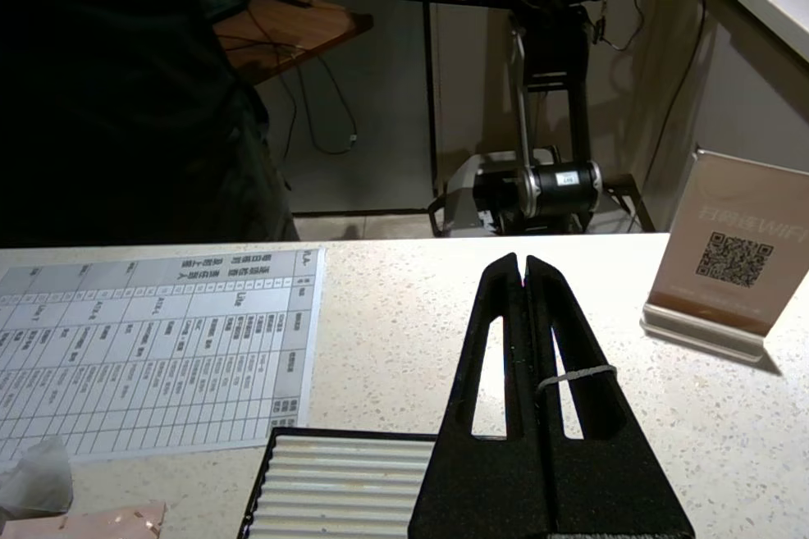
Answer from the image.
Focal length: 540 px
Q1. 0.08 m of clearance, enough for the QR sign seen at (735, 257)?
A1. Yes.

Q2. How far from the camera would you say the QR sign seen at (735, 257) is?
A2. Around 15.8 in.

